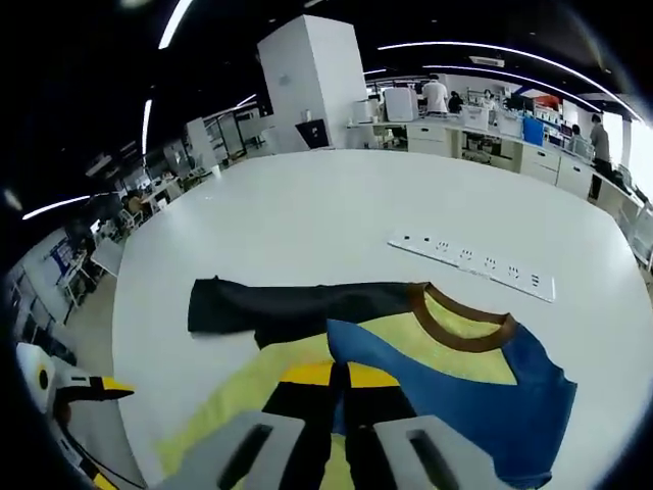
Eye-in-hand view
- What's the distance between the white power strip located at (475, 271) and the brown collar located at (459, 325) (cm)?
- approximately 10.5 cm
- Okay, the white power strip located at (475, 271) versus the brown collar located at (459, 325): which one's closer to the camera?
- the brown collar
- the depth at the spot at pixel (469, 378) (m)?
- approximately 0.156 m
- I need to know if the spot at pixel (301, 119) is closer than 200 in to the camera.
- yes
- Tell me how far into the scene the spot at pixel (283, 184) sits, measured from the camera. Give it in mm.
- approximately 699 mm
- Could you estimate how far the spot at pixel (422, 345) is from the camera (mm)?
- approximately 198 mm
